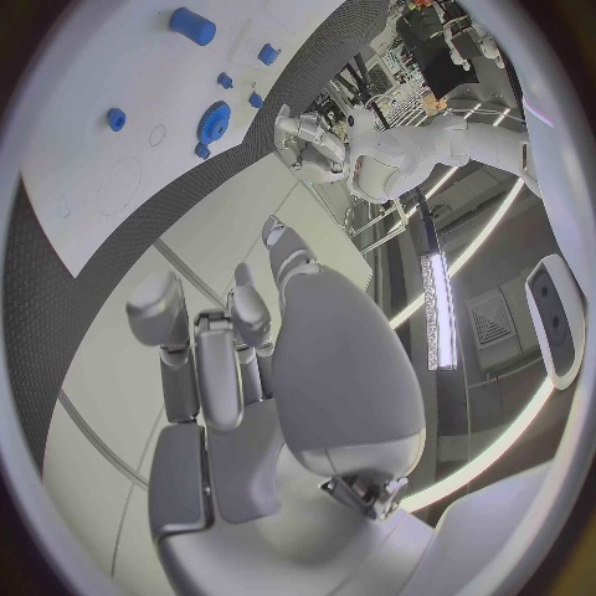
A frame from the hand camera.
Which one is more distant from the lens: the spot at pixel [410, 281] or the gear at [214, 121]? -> Farther: the spot at pixel [410, 281]
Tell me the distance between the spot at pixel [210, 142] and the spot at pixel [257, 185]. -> It's about 1.075 m.
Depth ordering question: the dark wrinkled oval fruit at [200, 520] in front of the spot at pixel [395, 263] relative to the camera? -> I can't find the dark wrinkled oval fruit in this picture.
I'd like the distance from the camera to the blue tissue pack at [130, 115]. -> I don't see the blue tissue pack anywhere in the frame.
